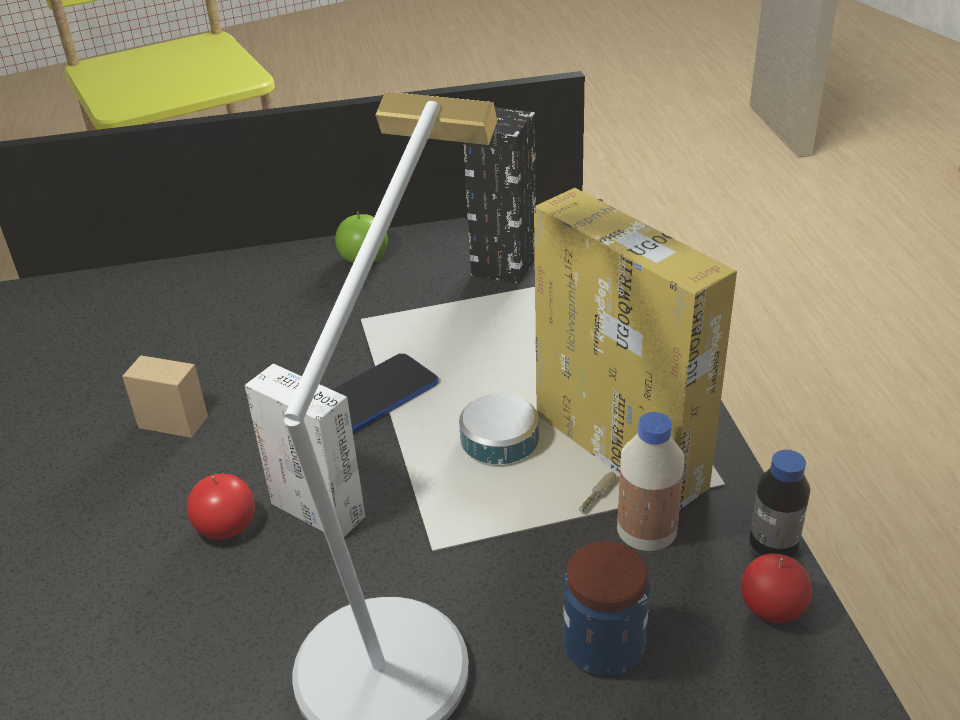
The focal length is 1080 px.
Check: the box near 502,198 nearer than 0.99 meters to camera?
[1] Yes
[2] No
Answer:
2
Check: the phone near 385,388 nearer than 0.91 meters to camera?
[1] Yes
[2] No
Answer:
2
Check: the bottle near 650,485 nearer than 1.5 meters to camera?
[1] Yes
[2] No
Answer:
1
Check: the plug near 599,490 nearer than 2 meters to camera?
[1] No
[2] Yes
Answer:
2
